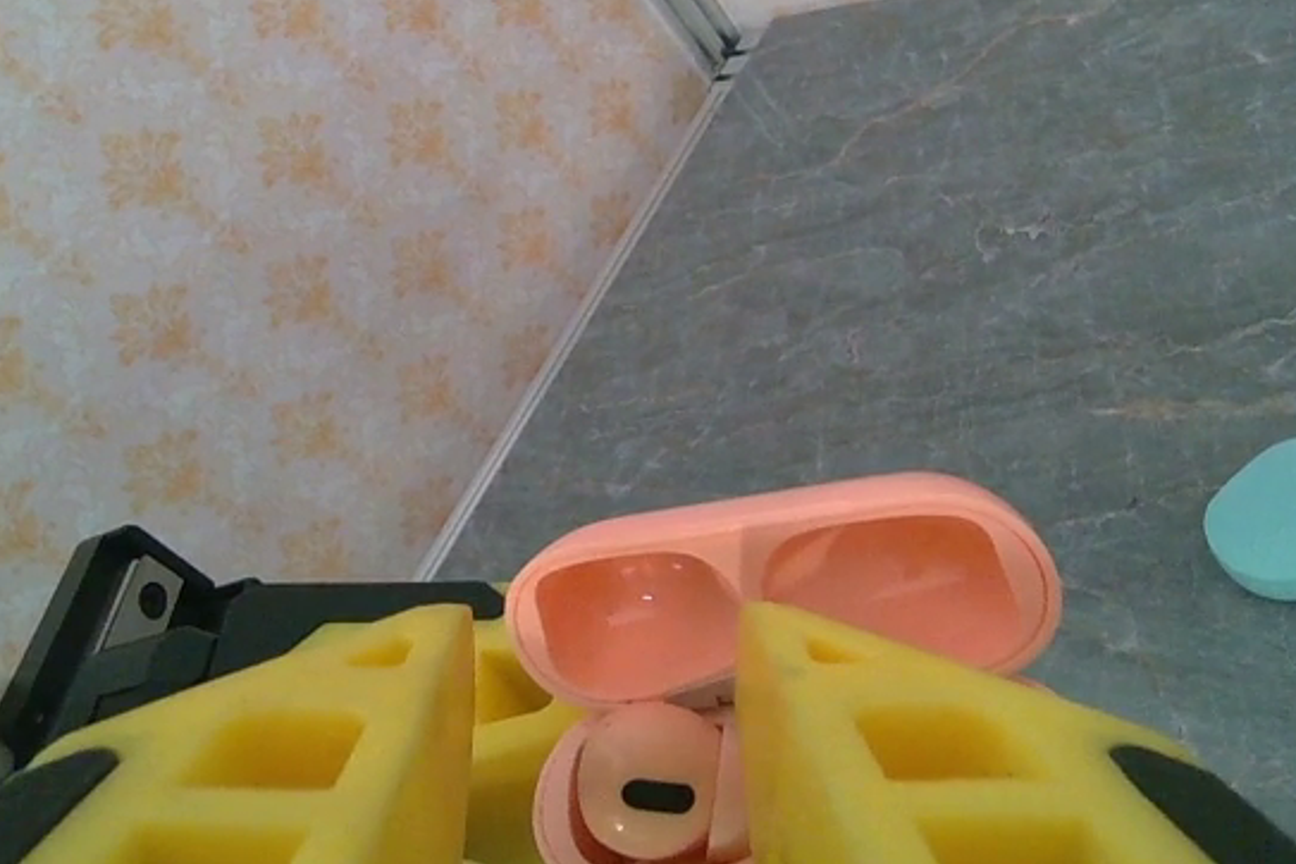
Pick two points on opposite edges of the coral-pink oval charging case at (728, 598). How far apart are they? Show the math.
Real size ~ 5.9 cm
Edge pixels: (509, 622), (1053, 563)
Size in the image = sqrt((1053 - 509)**2 + (622 - 563)**2) = 547 px
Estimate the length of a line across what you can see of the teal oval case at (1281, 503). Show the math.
Real size ~ 5.5 cm
Edge pixels: (1281, 442), (1281, 600)
Size in the image = 600 - 442 = 158 px
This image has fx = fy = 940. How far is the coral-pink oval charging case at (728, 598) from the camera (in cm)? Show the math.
Distance = focal length * real size / size in the image = 940 * 5.9 / 547 = 10.1 cm
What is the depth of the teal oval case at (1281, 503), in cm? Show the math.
Distance = focal length * real size / size in the image = 940 * 5.5 / 158 = 32.7 cm
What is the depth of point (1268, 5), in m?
0.480
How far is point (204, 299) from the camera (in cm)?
59.6
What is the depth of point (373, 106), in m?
0.660
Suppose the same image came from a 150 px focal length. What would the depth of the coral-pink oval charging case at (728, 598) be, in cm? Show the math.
Distance = focal length * real size / size in the image = 150 * 5.9 / 547 = 1.6 cm
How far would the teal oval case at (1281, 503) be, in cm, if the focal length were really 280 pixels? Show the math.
Distance = focal length * real size / size in the image = 280 * 5.5 / 158 = 9.7 cm
